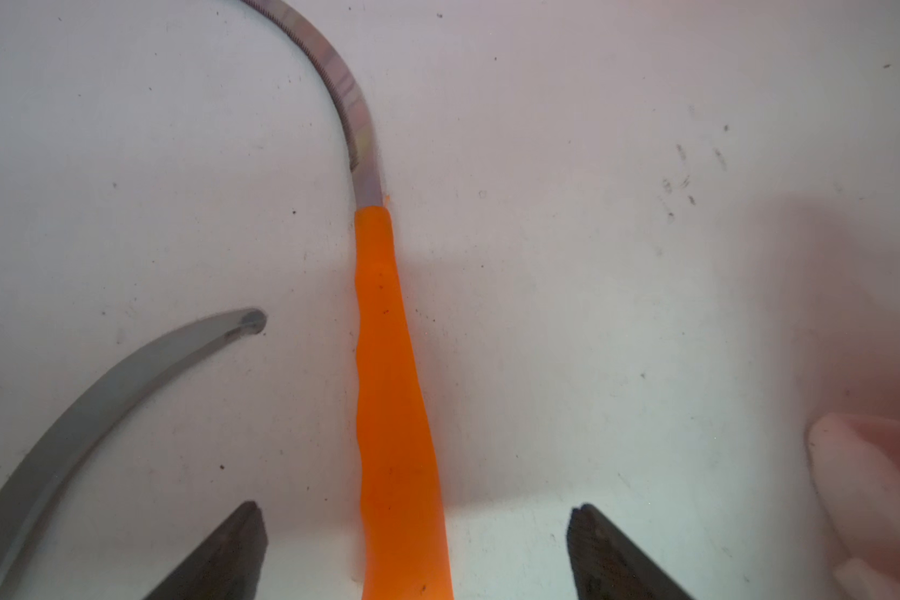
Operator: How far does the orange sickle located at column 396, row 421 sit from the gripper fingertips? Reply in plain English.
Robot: It measures 38 mm.
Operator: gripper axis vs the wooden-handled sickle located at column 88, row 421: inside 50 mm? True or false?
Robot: False
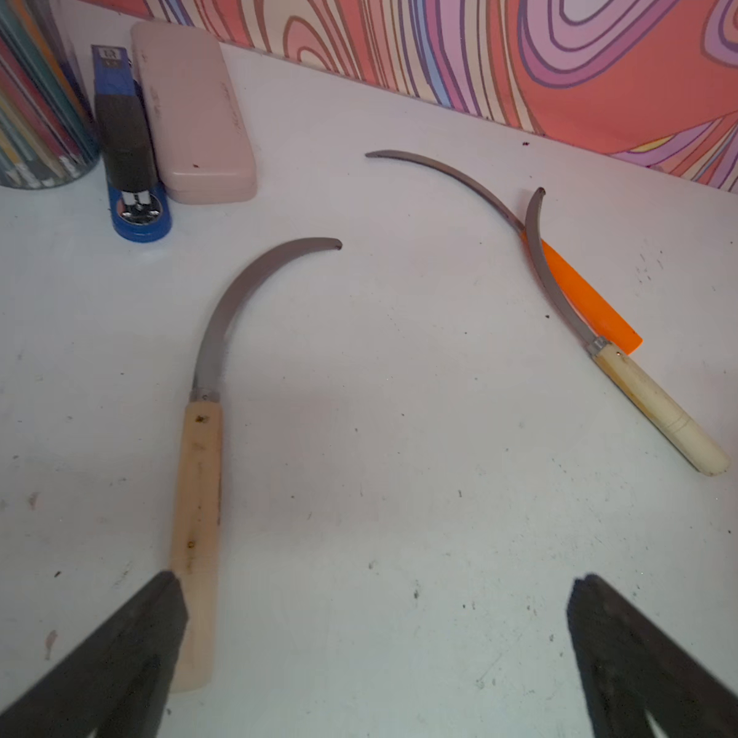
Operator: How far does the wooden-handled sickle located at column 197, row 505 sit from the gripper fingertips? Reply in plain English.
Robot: It measures 146 mm.
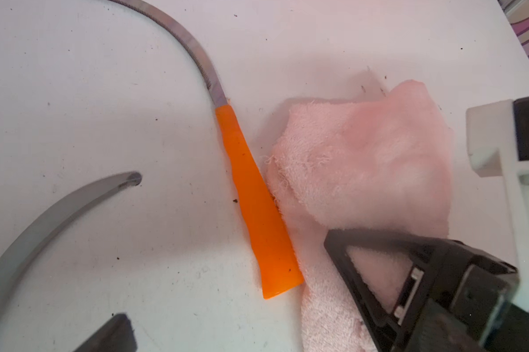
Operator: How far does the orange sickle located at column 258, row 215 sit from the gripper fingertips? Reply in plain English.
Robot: It measures 132 mm.
